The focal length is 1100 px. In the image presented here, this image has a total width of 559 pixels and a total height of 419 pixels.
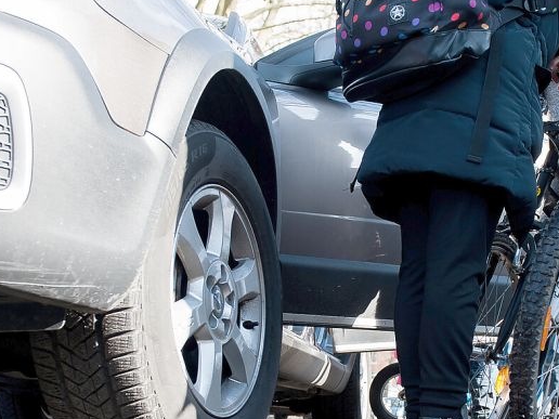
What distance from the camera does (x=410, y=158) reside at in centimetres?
279

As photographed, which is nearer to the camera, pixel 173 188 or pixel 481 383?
pixel 173 188

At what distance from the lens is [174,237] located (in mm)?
2697

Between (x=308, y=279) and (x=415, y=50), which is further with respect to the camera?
(x=308, y=279)

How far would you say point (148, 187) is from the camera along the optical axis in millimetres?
2369

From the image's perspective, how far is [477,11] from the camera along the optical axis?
2746 mm

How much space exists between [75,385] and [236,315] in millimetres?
678

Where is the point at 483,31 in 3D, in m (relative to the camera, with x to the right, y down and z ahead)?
(0.52, -0.45, 2.77)

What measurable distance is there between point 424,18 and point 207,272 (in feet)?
2.86

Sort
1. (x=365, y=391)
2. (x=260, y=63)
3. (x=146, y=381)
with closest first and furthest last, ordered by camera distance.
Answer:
(x=146, y=381), (x=260, y=63), (x=365, y=391)

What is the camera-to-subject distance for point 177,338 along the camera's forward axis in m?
2.73

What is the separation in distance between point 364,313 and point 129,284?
1549 mm

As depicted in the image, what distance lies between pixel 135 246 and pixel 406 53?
0.90 meters

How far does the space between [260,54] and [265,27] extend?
12.9 meters

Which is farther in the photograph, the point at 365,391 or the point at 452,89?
the point at 365,391

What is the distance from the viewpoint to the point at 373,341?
4.29 metres

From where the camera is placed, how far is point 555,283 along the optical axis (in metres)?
2.91

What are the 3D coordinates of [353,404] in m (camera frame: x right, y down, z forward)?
(0.34, 0.90, 5.08)

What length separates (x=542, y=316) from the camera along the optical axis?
2813 millimetres

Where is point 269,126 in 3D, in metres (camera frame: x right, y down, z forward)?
(-0.03, -0.25, 3.27)

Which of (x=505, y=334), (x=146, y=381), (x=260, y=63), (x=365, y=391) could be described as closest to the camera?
(x=146, y=381)

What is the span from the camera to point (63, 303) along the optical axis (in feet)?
7.38

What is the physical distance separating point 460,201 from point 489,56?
1.25 feet
